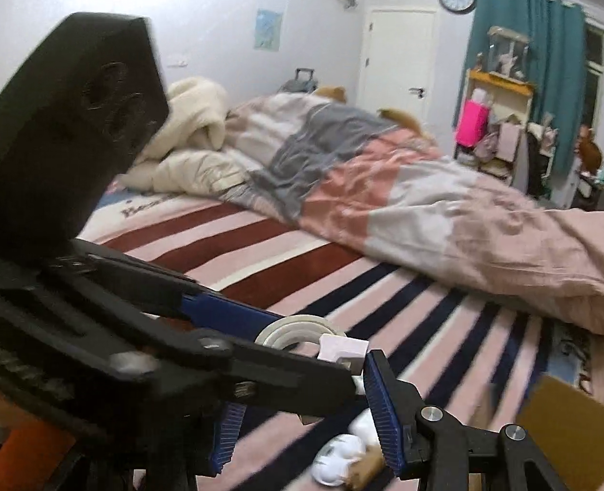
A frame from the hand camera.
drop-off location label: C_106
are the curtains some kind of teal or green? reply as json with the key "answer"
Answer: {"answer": "yes"}
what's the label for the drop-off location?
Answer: C_106
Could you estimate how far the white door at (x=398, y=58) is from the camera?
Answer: Around 267 cm
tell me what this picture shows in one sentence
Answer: a close-up of a robot gripper over a striped bedspread with a few small objects on it, in a bedroom with a messy patchwork-coloured blanket behind.
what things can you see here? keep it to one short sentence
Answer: a black and blue gripper, a striped bed with a rumpled blanket, a white door, teal curtains and a shelf with a bright pink item.
